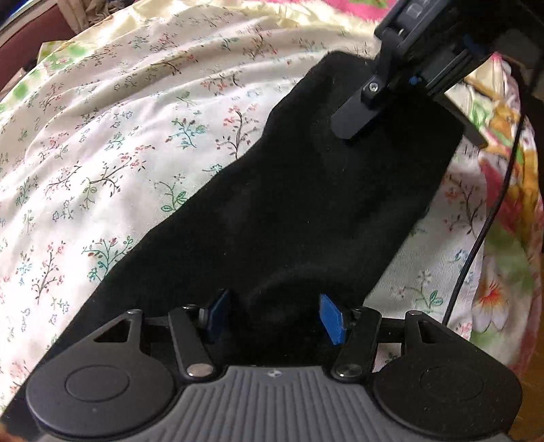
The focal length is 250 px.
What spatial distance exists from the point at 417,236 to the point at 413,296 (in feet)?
0.167

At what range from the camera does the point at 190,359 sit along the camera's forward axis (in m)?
0.062

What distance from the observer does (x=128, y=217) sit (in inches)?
7.03

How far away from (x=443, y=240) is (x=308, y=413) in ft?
0.657

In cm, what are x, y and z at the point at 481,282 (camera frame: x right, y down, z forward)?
(19.3, 4.6, 17.4)

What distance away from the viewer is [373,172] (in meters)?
0.169

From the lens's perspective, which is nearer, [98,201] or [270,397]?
[270,397]

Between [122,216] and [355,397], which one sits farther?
[122,216]

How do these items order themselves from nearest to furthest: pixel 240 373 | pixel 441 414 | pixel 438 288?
pixel 441 414
pixel 240 373
pixel 438 288

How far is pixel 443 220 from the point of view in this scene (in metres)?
0.192

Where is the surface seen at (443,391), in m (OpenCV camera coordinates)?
(0.043, 0.041, 0.045)

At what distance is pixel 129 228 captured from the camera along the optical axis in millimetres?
175

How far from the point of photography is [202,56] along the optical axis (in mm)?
276

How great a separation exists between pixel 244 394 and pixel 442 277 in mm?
190

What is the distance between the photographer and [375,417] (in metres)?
0.042

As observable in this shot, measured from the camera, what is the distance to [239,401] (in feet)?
0.160

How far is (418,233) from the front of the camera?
0.615 ft

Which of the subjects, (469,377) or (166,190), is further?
(166,190)

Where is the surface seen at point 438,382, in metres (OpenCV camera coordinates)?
(0.043, 0.040, 0.048)

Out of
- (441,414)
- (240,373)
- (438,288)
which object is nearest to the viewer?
(441,414)

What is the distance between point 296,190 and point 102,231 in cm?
16.1

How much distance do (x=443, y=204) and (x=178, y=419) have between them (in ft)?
0.811
